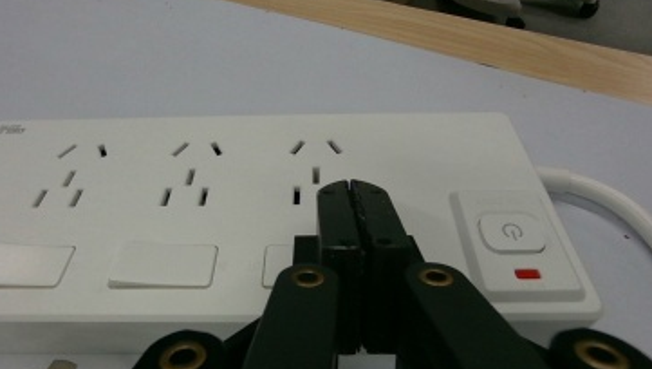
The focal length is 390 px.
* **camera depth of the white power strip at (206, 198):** 5.1 inches
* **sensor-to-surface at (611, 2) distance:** 64.7 inches
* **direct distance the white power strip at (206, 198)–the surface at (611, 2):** 81.8 inches
